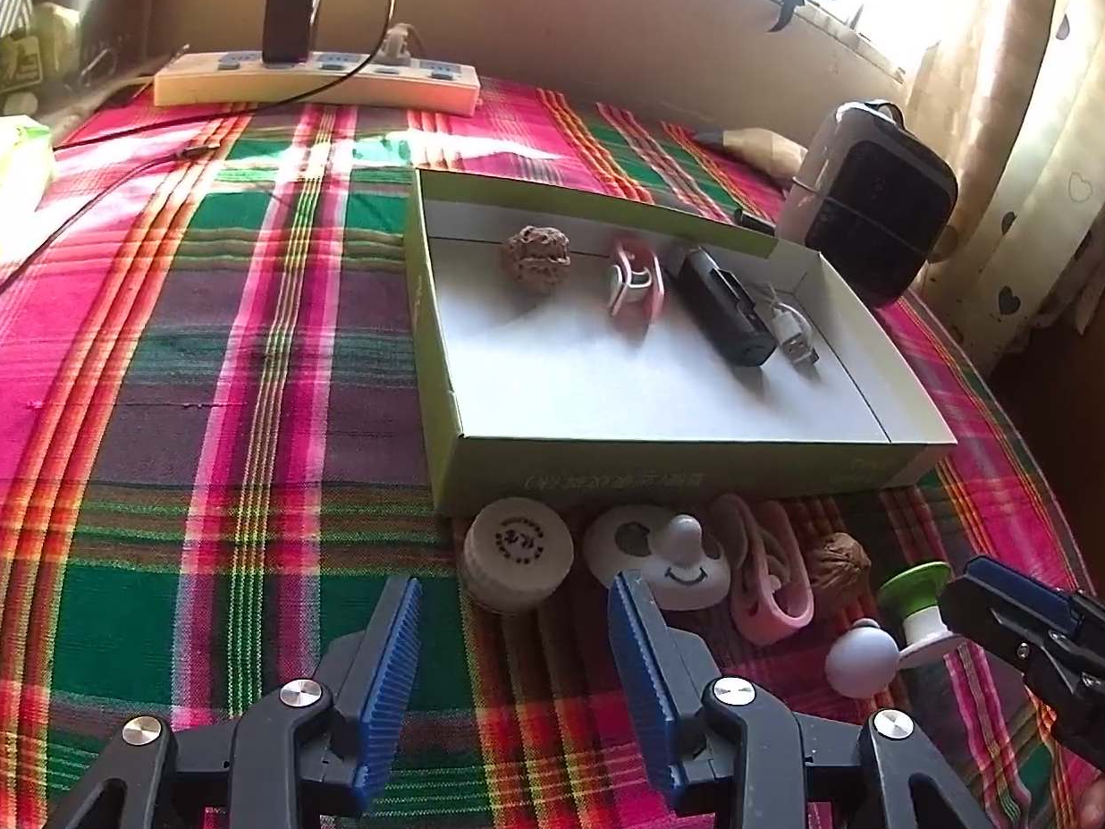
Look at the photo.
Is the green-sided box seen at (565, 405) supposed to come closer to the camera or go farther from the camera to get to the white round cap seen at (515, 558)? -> closer
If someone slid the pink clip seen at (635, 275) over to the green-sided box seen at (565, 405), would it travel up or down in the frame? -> down
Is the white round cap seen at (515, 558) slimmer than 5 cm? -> Yes.
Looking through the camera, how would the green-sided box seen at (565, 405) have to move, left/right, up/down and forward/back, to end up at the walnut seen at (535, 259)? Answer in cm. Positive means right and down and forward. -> (-0.9, -5.9, 1.6)
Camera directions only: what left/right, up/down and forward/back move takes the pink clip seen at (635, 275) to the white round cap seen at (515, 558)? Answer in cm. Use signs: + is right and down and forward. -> (-5.5, 10.4, -10.5)
